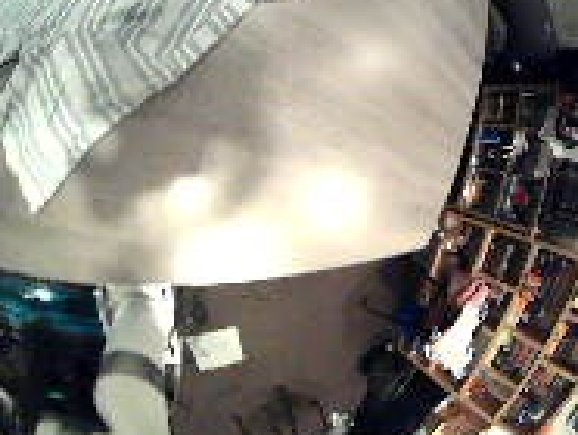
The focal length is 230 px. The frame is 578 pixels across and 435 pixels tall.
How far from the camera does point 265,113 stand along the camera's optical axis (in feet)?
0.897

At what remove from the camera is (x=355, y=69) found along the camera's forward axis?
292 mm

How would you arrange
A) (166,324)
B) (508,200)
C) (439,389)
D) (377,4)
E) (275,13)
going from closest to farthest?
(275,13), (377,4), (166,324), (508,200), (439,389)

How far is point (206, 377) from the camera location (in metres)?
1.310

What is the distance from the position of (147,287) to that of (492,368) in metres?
2.193

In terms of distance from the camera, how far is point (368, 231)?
15.31 inches

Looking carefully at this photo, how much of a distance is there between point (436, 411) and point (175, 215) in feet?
8.185

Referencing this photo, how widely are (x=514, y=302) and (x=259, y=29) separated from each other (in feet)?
6.641

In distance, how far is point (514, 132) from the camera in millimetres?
1177

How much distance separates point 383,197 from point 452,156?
0.729 feet

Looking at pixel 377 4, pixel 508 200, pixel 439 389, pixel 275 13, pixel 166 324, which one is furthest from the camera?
pixel 439 389

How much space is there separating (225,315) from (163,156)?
118.1 centimetres

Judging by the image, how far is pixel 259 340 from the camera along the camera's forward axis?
4.494ft

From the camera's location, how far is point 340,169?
33.3 centimetres

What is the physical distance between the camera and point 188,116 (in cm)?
24.6

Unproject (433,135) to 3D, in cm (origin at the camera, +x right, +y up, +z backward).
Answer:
(27.8, 16.4, -38.2)

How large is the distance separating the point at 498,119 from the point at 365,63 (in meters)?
1.991

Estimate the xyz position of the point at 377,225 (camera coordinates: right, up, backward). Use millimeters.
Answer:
(156, -15, -393)

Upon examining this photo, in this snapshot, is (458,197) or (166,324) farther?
(458,197)

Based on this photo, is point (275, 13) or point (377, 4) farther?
point (377, 4)

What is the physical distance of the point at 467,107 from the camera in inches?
15.76

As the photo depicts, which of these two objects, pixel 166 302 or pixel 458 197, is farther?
pixel 458 197

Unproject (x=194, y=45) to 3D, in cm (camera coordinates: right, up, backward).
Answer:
(-11.6, 18.9, -22.0)
